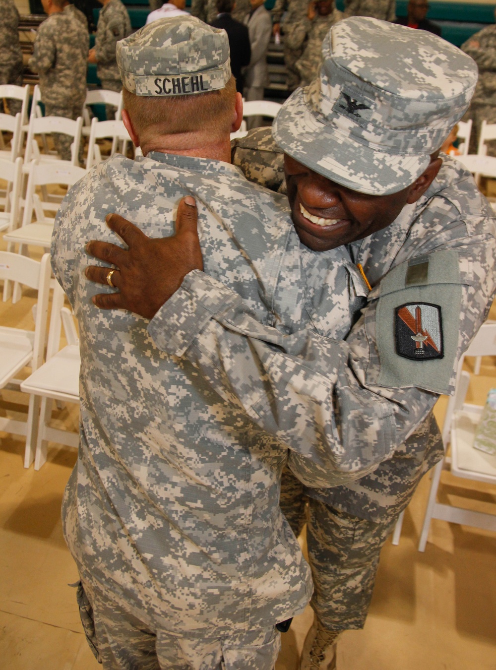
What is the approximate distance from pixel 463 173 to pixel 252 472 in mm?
757

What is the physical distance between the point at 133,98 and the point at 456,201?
64 cm

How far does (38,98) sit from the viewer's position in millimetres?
6297

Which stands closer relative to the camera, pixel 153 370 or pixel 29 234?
pixel 153 370

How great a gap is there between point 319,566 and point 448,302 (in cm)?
99

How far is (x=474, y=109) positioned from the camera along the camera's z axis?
6.09 metres

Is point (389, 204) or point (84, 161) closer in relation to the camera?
point (389, 204)

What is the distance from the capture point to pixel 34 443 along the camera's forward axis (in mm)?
2783

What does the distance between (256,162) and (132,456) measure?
0.72 meters

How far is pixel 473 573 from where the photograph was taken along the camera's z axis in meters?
2.36

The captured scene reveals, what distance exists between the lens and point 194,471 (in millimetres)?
994

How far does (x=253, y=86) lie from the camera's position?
6727 millimetres

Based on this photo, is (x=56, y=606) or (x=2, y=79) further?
(x=2, y=79)

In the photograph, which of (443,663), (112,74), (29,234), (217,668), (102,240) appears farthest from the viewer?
(112,74)

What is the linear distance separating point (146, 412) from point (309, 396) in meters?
0.34

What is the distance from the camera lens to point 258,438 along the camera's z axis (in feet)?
3.36

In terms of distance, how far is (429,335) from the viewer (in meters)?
0.90

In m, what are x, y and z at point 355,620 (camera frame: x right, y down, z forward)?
(0.33, 0.88, 1.64)

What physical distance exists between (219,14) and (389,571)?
18.7 feet

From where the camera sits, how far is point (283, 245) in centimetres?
91

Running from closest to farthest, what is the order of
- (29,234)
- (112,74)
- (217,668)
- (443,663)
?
(217,668), (443,663), (29,234), (112,74)

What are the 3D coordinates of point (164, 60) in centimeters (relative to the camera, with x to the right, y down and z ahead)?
(-14, -47, 91)

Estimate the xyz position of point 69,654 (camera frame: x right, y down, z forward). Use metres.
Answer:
(-0.66, 1.19, 1.97)
